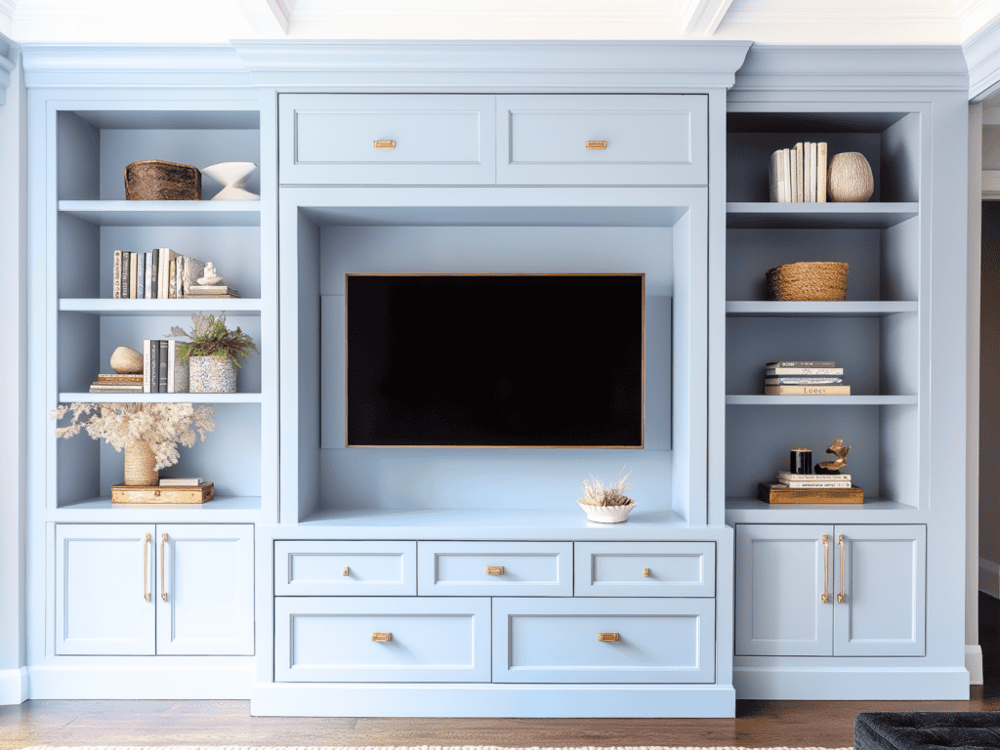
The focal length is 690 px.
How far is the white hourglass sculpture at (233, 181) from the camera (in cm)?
284.2
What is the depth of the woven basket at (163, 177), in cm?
273.6
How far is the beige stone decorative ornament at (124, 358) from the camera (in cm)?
281.1
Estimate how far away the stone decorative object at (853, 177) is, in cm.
273.2
